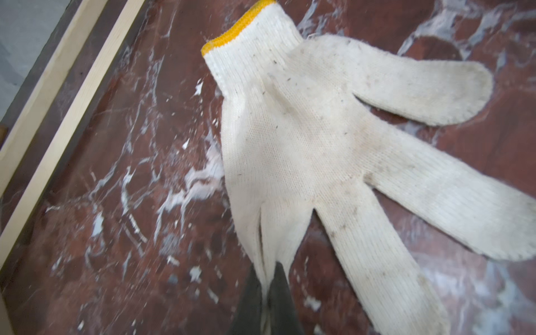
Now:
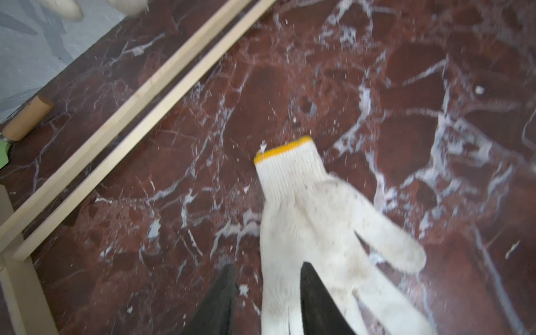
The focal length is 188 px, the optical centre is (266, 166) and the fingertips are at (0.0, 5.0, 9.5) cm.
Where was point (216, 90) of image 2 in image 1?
[144, 46]
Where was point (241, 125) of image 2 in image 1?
[173, 72]
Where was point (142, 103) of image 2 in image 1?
[55, 82]
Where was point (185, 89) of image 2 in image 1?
[110, 56]
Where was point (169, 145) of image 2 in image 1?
[105, 127]
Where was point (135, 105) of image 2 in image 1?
[45, 85]
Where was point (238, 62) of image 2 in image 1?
[164, 5]
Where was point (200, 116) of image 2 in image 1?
[132, 82]
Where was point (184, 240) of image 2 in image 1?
[126, 228]
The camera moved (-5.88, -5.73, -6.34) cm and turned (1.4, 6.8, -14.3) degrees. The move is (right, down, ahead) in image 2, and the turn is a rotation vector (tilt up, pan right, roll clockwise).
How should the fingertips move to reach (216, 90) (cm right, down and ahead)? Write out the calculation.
Same point in image 1: (144, 46)
Lens distortion: small
With the camera's turn undone = (144, 46) rotated by (-1.4, -6.8, 14.3) degrees = (149, 13)
Parallax in y = 13 - 90 = -77 px
Pixels from centre = 13 - 166 = -153 px
Depth = (focal length × move down - pixels from centre × move ahead) / parallax = (188 × (-5.73) - (-153) × (-6.34)) / (-77) = (-1077.24 - 970.02) / (-77) = -2047.26 / (-77) = 26.6 cm
Right of the camera ≈ -7.2 cm
Down from the camera ≈ -10.1 cm
Offset = (right, down, depth) - fingertips = (-7.2, -10.1, 26.6) - (0.0, 5.0, 9.5) = (-7.2, -15.1, 17.1) cm
If I closed now, would that point be between the fingertips? no
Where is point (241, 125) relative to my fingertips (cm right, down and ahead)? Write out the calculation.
Same point in image 1: (173, 72)
Lens distortion: small
With the camera's turn undone = (173, 72) rotated by (-1.4, -6.8, 14.3) degrees = (173, 48)
Parallax in y = 48 - 125 = -77 px
Pixels from centre = 48 - 166 = -118 px
Depth = (focal length × move down - pixels from centre × move ahead) / parallax = (188 × (-5.73) - (-118) × (-6.34)) / (-77) = (-1077.24 - 748.12) / (-77) = -1825.36 / (-77) = 23.7 cm
Right of the camera ≈ -3.2 cm
Down from the camera ≈ -4.9 cm
Offset = (right, down, depth) - fingertips = (-3.2, -4.9, 23.7) - (0.0, 5.0, 9.5) = (-3.2, -9.9, 14.2) cm
If I closed now, would that point be between the fingertips? no
